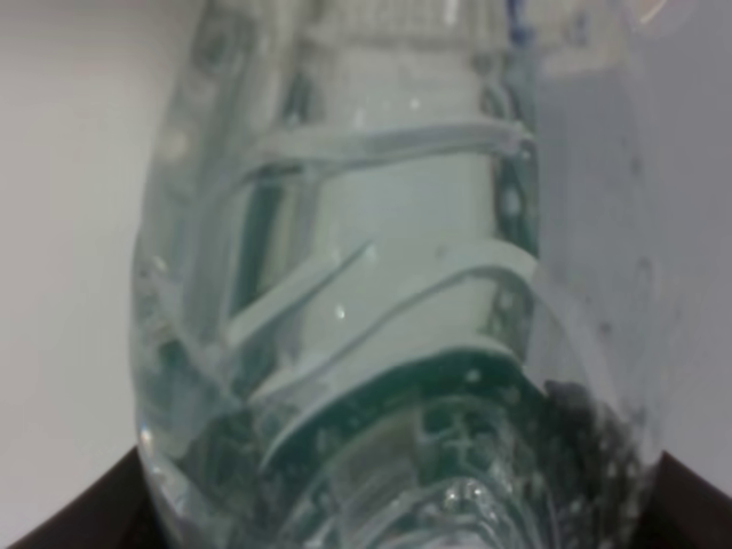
Report the depth value at pixel [674, 470].
3.5 in
From the camera, how far is pixel [683, 480]?
3.4 in
How far would I have to move to get from pixel [156, 487] to pixel [683, 480] in a straight line?
2.6 in
In this image, is pixel [73, 519] over 6 in away from the camera? True or false?
False
